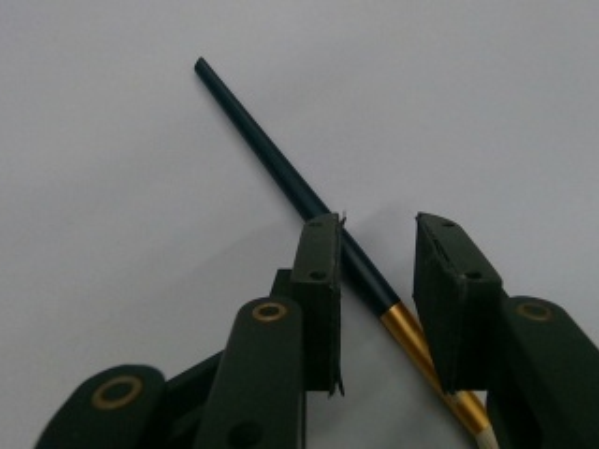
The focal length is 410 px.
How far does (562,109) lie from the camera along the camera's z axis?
0.135 metres

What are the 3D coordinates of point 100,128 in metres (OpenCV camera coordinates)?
(-0.065, -0.032, 0.141)

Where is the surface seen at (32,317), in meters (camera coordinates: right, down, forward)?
(-0.071, 0.025, 0.115)

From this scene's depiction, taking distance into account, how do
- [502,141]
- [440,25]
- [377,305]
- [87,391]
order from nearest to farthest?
[87,391] < [377,305] < [502,141] < [440,25]

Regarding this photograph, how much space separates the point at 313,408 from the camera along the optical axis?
0.101 m

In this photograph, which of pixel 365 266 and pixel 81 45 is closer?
pixel 365 266

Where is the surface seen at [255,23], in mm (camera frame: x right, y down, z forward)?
(-17, -77, 158)

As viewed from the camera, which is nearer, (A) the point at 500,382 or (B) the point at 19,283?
(A) the point at 500,382

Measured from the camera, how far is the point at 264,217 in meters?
0.123

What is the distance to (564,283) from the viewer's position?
0.360 feet

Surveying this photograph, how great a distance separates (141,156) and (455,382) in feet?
0.371

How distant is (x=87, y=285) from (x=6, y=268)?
24 mm

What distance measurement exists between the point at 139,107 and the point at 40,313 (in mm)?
71

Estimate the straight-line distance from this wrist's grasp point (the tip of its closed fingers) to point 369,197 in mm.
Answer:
20

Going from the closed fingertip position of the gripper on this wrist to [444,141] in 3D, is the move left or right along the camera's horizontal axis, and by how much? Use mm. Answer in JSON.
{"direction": "right", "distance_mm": 28}

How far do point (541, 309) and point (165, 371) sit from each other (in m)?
0.089

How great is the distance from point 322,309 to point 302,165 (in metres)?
0.067

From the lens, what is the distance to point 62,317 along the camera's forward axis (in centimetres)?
11.5

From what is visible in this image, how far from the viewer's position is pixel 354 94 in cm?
14.1

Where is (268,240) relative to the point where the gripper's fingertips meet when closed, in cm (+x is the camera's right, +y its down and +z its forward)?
(-2.9, -0.3, 0.8)

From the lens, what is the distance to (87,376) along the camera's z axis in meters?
0.108

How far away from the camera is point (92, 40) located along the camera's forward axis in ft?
0.517

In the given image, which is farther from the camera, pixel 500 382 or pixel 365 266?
pixel 365 266

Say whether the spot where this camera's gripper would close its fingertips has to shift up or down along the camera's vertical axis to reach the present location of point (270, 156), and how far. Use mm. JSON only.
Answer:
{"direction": "up", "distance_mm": 29}

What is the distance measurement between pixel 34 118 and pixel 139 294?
75 millimetres

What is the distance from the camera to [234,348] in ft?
0.204

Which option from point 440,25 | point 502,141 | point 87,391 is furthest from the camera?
point 440,25
